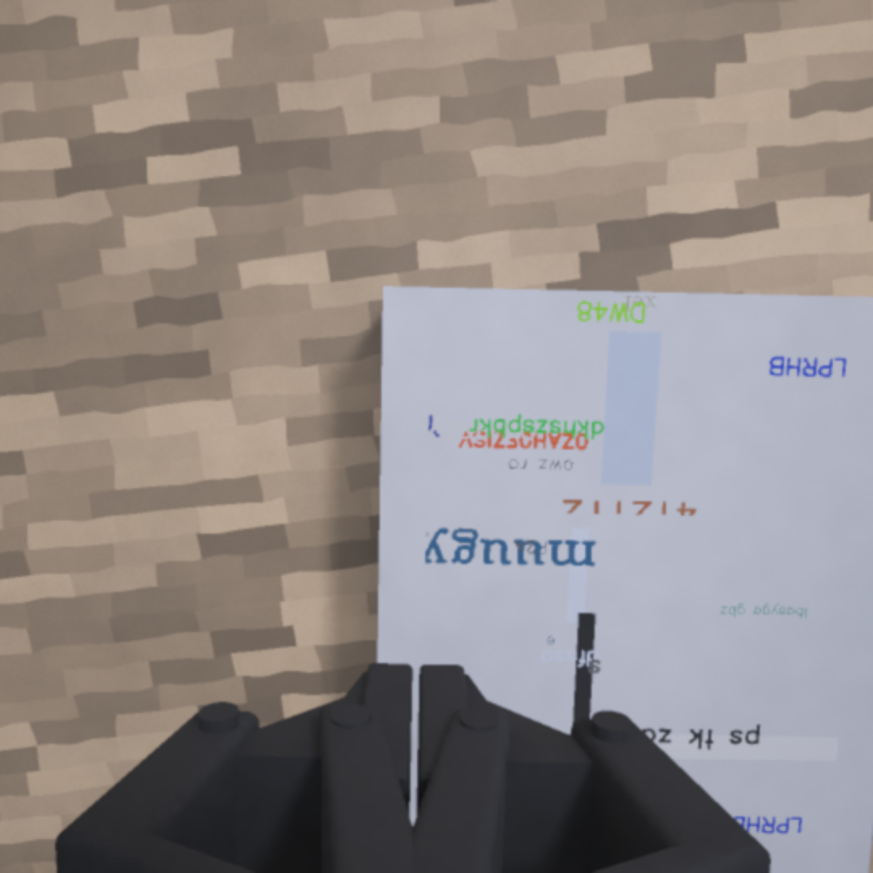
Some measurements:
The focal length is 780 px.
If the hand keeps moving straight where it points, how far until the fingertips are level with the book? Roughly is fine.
Approx. 11 cm

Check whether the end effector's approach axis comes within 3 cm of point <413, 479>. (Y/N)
Y

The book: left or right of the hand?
Right

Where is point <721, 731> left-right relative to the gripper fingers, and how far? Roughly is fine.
9 cm right

